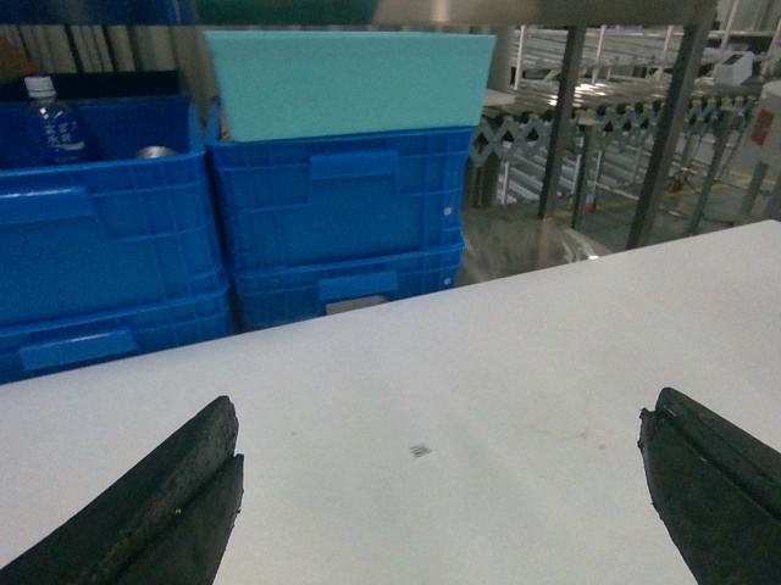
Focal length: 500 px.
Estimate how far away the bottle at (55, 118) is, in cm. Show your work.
True span ≈ 6.3 cm
Endpoints: (30, 133), (71, 110)
Apparent span = sqrt((71 - 30)^2 + (133 - 110)^2) = 47 px
Distance from the camera = focal length * true span / apparent span = 500 * 6.3 / 47 = 67.0 cm
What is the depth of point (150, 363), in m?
0.525
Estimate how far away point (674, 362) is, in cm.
53.8
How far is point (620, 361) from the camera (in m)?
0.538
